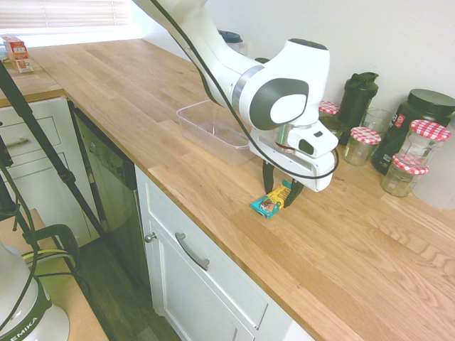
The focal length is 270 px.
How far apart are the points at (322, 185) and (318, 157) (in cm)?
6.4
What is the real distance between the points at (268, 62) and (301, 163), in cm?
20.6
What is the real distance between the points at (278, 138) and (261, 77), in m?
0.147
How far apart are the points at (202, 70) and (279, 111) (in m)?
0.150
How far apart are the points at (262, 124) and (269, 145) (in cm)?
16.8
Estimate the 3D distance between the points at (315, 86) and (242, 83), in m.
0.123
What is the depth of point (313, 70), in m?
0.429
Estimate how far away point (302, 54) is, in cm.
41.7
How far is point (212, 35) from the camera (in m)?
0.421
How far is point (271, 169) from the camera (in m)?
0.627
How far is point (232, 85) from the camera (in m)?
0.436
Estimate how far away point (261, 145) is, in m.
0.603
